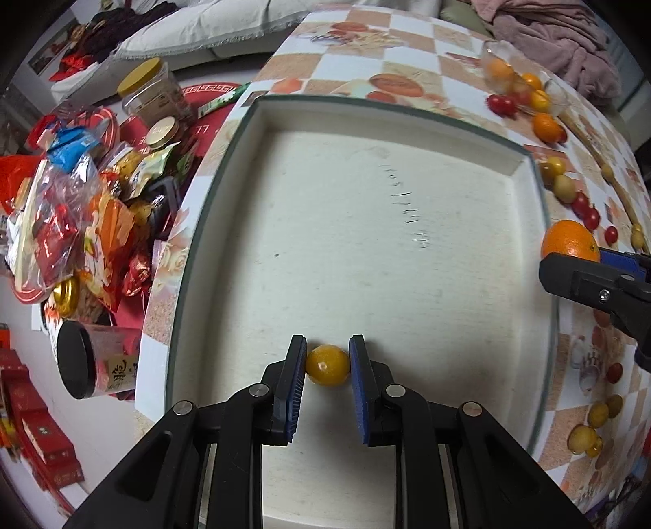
Prompt: How much distance separates the camera from point [329, 113]?
[A] 30.2 centimeters [B] 60.8 centimeters [C] 15.0 centimeters
Response: C

Prompt: How much distance separates the camera from the small yellow tomato at pixel [328, 365]?
[A] 11.3 centimeters [B] 5.5 centimeters
Response: A

Prompt: How much distance separates the camera from the white tray at pixel [261, 122]?
[A] 15.8 centimeters [B] 29.5 centimeters
Response: A

Prompt: How much distance separates the camera from point [462, 152]?
[A] 9.6 centimeters [B] 15.6 centimeters
Response: B

Prompt: How much distance separates the camera from point [419, 309]?
[A] 28.1 centimeters [B] 13.7 centimeters [C] 57.5 centimeters [D] 117.9 centimeters
Response: B

